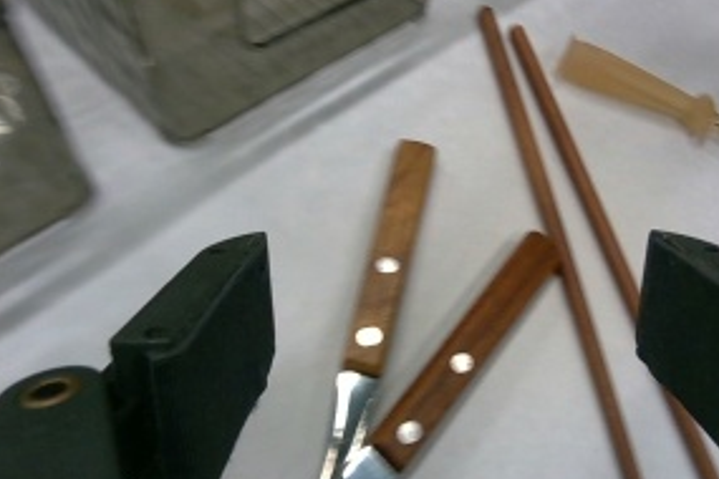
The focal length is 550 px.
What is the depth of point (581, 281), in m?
0.21
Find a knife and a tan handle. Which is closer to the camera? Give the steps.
Knife: at (412, 165), depth ≈ 21.3 cm
Tan handle: at (594, 69), depth ≈ 26.5 cm
Depths: 21.3 < 26.5
Closer: knife
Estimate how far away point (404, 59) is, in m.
0.26
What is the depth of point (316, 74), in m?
0.24
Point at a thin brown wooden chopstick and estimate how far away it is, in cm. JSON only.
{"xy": [526, 56], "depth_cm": 27.1}
